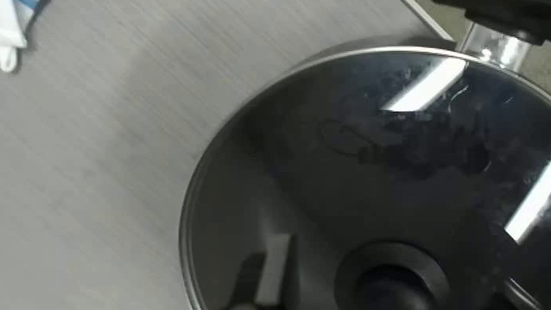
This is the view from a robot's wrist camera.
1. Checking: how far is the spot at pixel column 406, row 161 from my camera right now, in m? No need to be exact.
About 0.30 metres.
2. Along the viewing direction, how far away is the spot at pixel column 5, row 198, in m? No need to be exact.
Depth: 0.49 metres.
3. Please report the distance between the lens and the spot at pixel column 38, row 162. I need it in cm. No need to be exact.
The camera is 47 centimetres from the spot at pixel column 38, row 162.
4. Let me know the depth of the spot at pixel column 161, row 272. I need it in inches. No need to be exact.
That's 19 inches.
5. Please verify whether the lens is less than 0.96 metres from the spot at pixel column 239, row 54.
yes
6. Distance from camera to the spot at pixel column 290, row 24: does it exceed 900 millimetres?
no
